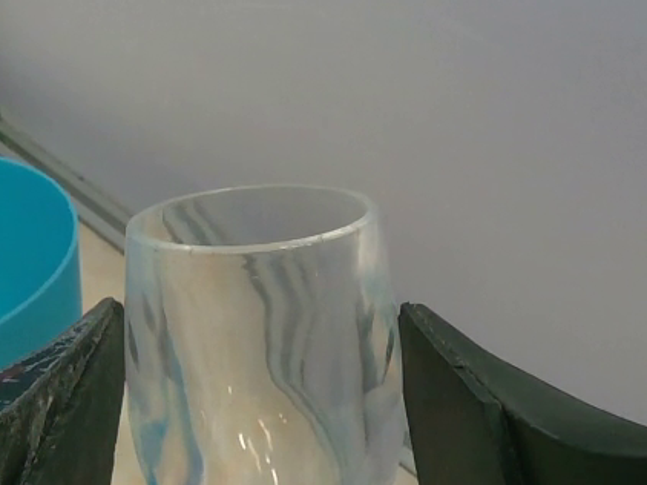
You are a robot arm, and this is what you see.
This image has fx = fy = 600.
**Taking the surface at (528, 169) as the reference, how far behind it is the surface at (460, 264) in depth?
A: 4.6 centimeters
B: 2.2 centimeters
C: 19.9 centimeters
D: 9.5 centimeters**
A: 4.6 centimeters

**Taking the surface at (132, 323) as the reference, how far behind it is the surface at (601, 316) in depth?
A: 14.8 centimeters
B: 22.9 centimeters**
A: 14.8 centimeters

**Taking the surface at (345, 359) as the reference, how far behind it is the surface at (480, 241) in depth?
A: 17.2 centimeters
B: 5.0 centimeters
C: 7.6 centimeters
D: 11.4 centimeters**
A: 17.2 centimeters

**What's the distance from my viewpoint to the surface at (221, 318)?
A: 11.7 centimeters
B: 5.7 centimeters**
A: 11.7 centimeters

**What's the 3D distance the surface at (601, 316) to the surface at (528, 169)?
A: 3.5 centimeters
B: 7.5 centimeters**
B: 7.5 centimeters

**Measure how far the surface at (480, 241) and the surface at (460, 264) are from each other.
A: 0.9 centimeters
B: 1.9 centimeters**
B: 1.9 centimeters

